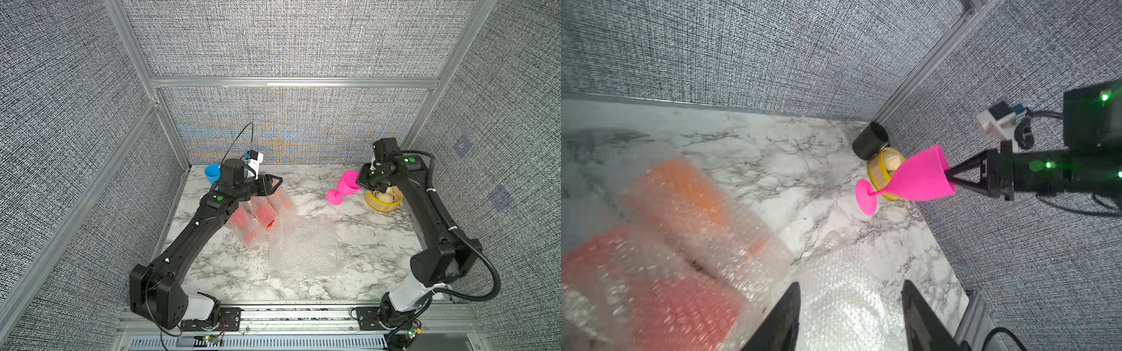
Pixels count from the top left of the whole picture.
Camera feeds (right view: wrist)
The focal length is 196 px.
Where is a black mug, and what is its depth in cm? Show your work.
Location: (871, 143)
Opposite edges: (857, 156), (885, 129)
Size in the image = sqrt((885 - 857)^2 + (156 - 129)^2) = 39 px
True size: about 12.2 cm
Depth = focal length * true size / size in the image = 196 * 12.2 / 39 = 61.3 cm
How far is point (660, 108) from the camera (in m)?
0.36
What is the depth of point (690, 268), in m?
0.23
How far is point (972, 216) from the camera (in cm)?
66.1
